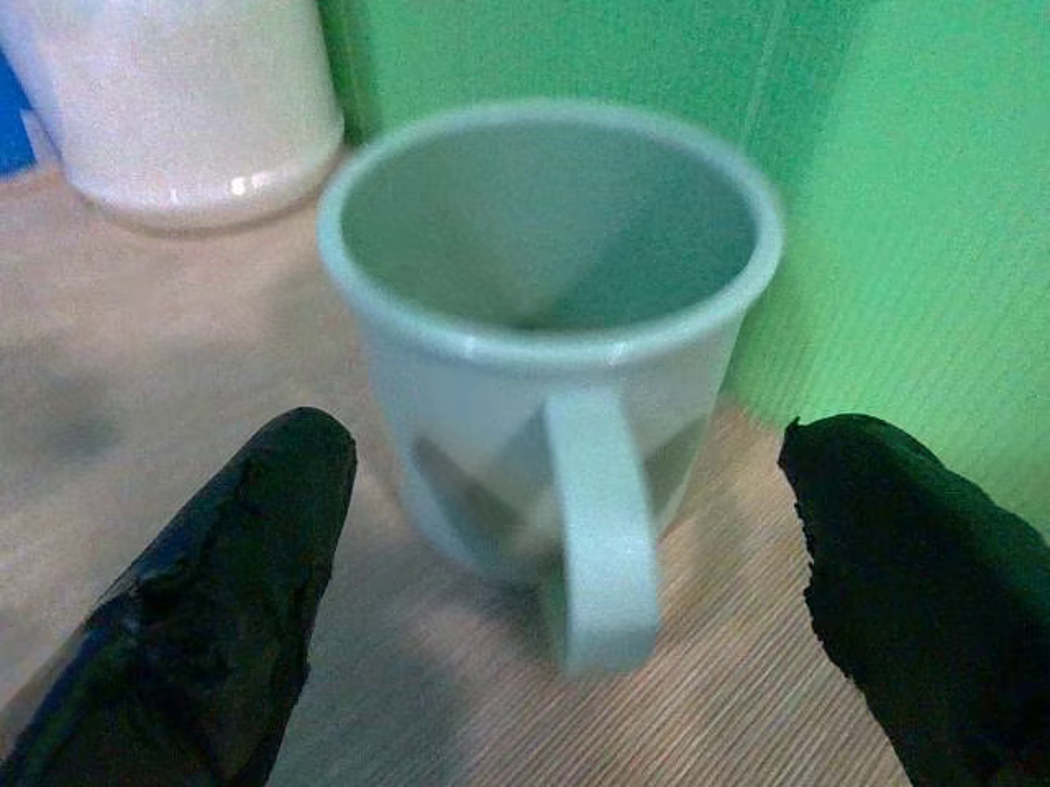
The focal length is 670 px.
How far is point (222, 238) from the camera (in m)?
0.266
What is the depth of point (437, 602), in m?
0.158
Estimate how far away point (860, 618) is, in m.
0.081
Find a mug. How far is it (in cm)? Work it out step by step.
Location: (593, 277)
Endpoints: (444, 552), (591, 102)
Apparent span = √((591 - 444)² + (552 - 102)²) = 473 px
Real span ≈ 11.4 cm
Depth = focal length · real span / apparent span = 670 · 11.4 / 473 = 16.1 cm
